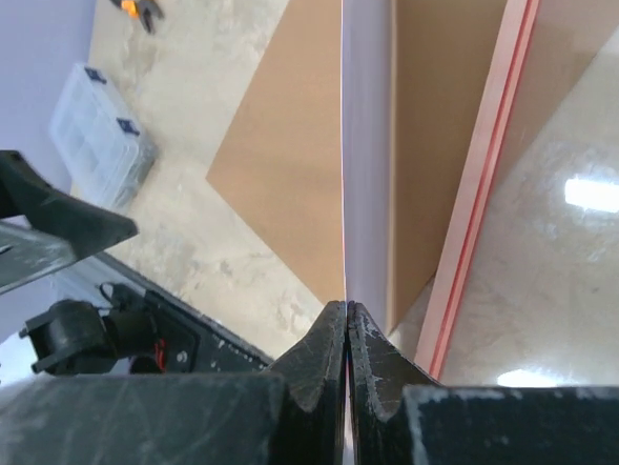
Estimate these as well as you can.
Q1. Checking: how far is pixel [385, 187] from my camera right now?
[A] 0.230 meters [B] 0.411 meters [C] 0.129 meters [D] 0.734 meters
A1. [B] 0.411 meters

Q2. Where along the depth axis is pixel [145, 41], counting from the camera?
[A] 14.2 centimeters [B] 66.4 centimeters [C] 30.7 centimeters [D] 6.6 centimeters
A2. [B] 66.4 centimeters

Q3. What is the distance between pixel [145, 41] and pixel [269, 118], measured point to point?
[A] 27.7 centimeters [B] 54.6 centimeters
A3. [A] 27.7 centimeters

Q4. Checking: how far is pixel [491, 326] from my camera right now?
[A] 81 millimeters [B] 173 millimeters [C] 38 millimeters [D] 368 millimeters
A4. [D] 368 millimeters

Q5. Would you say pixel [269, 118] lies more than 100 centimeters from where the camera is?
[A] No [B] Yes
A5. [A] No

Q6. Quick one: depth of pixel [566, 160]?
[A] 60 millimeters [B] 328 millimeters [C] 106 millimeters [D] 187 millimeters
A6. [B] 328 millimeters

